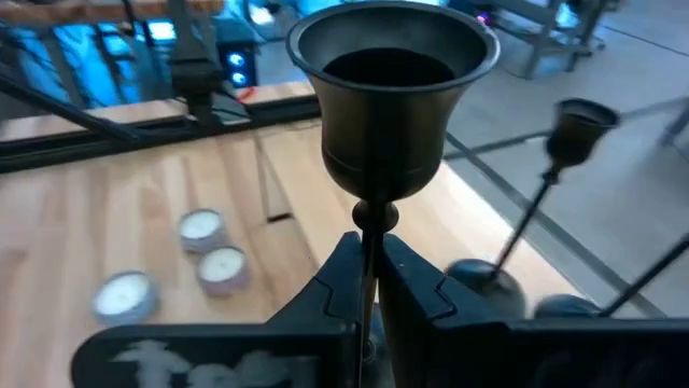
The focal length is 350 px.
Operator: Edge to edge, how wide is the small tealight candle located at [223, 265]?
Robot: 5.7 centimetres, roughly.
Operator: Find the distance between the small tealight candle located at [223, 265] and the camera.
Robot: Around 42.9 centimetres.
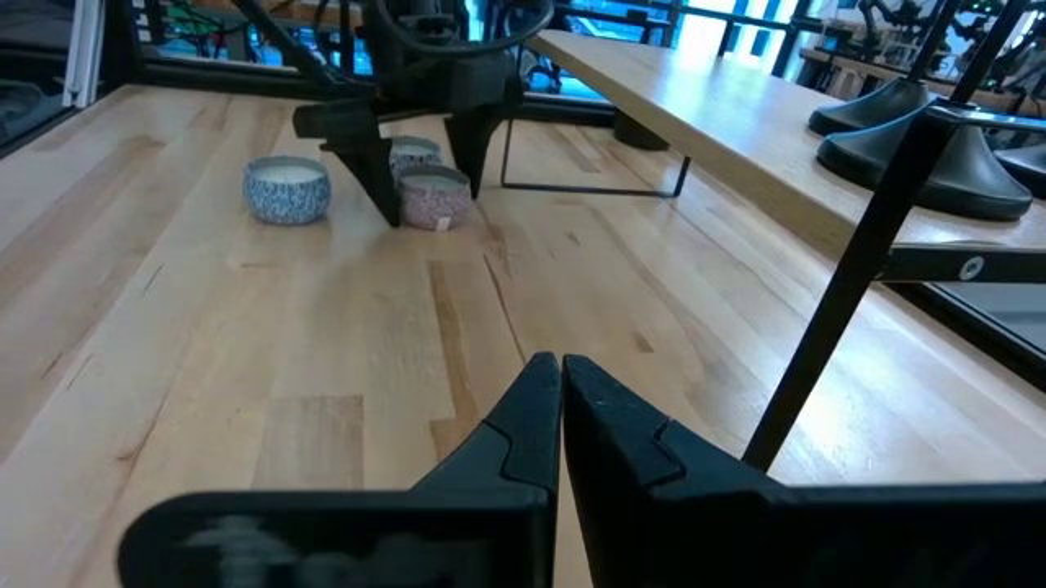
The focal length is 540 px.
Operator: Edge to edge, how wide is the blue-patterned tealight located at [285, 180]?
Robot: 5.9 centimetres, roughly.
Operator: Find the distance between the blue-patterned tealight located at [285, 180] and the camera.
Robot: Around 37.9 centimetres.
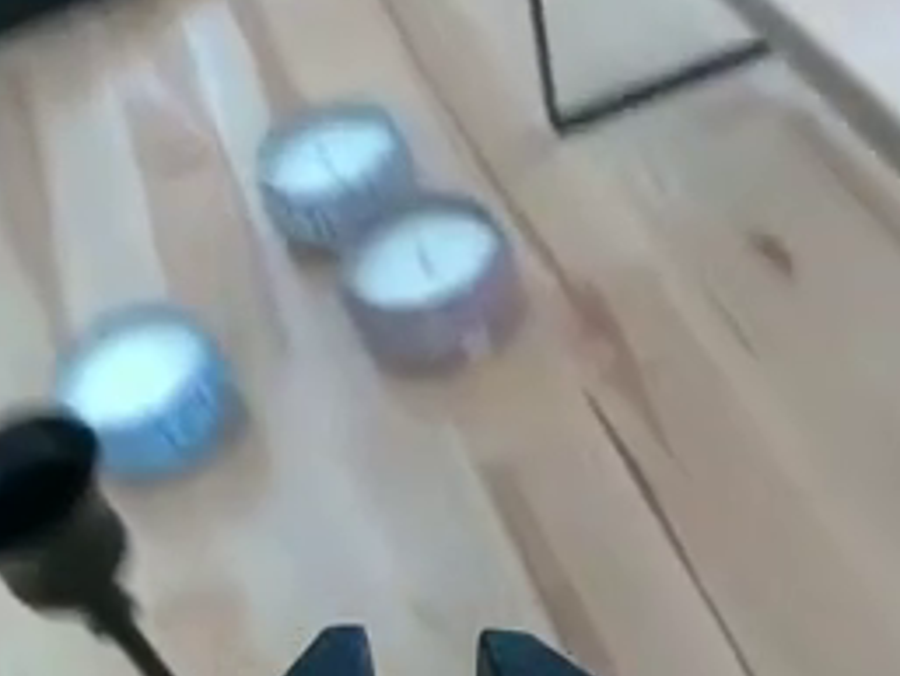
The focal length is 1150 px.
Operator: Find the distance between the small tealight candle located at [330, 155] and the camera.
Robot: Around 44.6 centimetres.
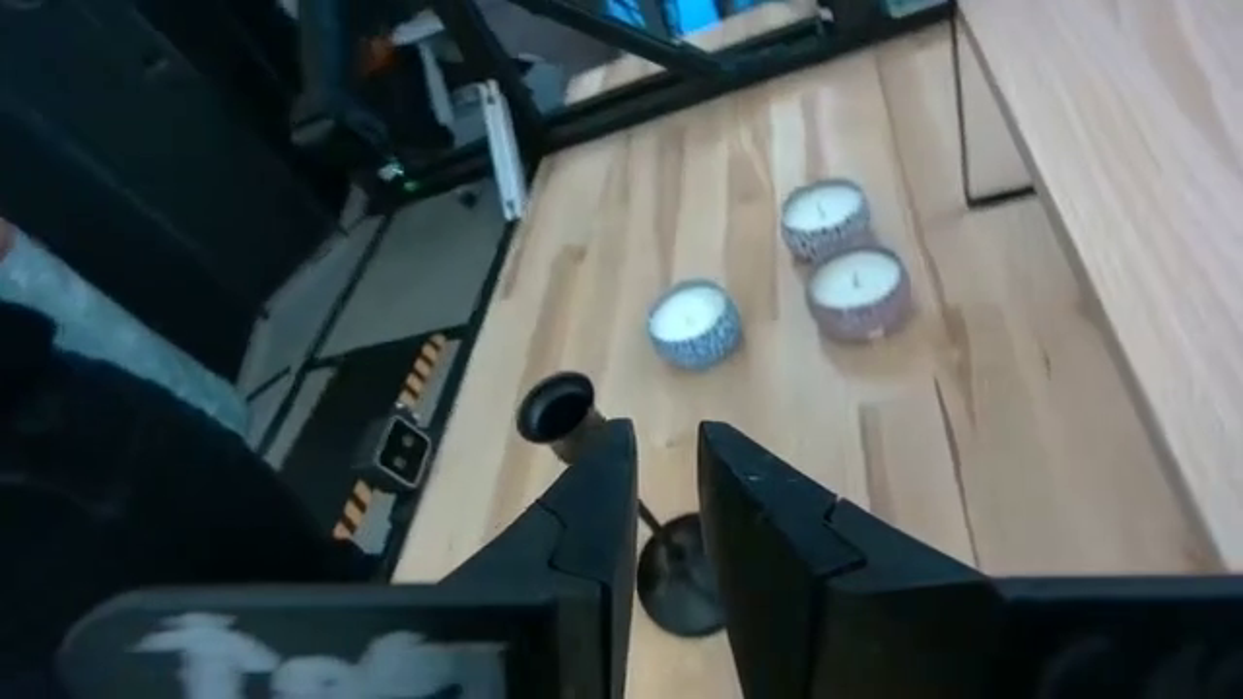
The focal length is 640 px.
Operator: Find the distance between the small tealight candle located at [861, 282] and the camera.
Robot: Around 38.6 centimetres.
